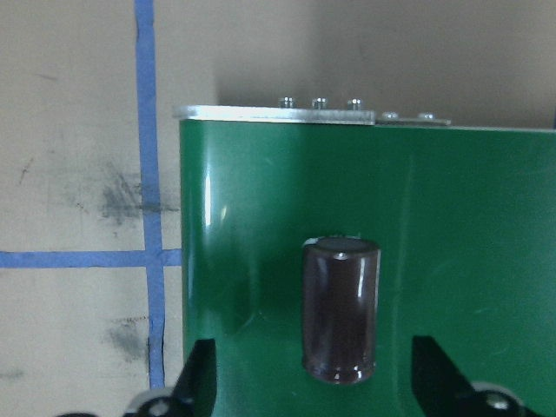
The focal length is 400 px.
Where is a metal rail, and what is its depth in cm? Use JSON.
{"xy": [286, 112], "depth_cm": 16.3}
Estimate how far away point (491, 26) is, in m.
0.228
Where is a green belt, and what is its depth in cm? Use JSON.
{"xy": [468, 226], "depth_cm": 17.8}
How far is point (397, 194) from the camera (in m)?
0.173
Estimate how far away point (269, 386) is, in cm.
18.3
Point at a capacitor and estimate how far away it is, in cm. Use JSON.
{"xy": [340, 310], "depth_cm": 16.5}
